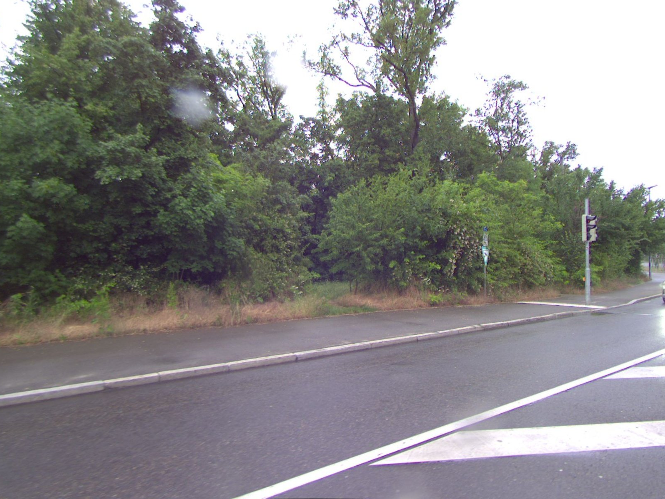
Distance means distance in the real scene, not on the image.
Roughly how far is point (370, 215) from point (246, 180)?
446cm

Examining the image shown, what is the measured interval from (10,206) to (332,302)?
8.85m

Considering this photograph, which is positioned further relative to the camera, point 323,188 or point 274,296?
point 323,188

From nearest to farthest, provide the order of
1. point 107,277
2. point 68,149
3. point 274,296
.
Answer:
point 68,149, point 107,277, point 274,296

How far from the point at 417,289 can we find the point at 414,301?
0.87 meters

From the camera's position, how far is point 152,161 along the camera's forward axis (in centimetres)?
977

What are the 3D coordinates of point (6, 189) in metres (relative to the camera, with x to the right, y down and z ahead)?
(-7.23, -1.27, 8.83)

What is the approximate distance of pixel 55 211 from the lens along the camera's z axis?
31.6 ft

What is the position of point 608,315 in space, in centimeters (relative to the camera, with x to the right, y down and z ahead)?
(768, 177, 1166)

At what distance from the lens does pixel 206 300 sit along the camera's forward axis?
1175 cm

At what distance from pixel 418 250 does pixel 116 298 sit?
392 inches

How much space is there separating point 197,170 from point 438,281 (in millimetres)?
9514

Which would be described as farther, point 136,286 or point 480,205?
point 480,205

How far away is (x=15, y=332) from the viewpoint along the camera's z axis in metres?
8.20

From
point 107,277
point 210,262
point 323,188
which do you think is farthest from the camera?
point 323,188

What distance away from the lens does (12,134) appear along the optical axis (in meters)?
9.13

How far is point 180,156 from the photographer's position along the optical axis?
1199 centimetres

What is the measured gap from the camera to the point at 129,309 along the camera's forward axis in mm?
10768

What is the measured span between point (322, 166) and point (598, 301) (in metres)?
17.2

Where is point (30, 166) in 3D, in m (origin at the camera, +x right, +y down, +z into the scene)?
(-7.29, -1.91, 9.63)

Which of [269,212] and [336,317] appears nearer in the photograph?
[336,317]

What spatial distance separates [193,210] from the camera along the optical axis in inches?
418

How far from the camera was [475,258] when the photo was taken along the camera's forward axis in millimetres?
15135
